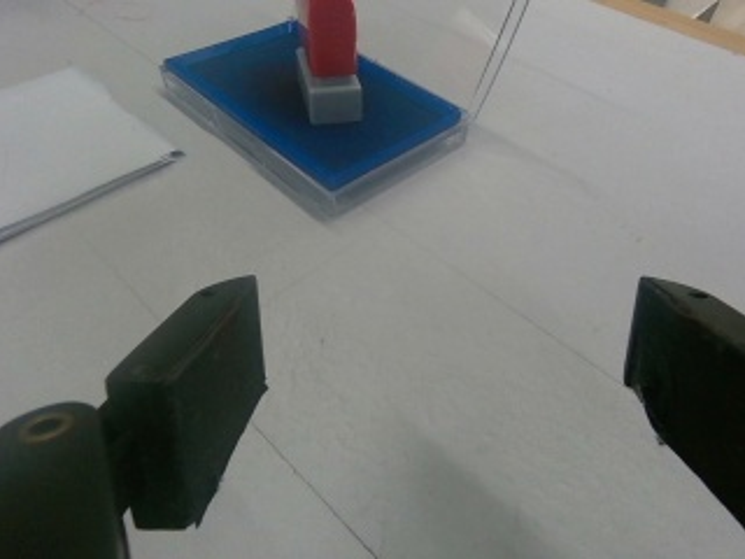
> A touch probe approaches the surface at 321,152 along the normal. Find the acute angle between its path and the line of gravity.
0 degrees
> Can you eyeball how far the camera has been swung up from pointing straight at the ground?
40 degrees
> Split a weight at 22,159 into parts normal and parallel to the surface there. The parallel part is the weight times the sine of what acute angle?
1 degree
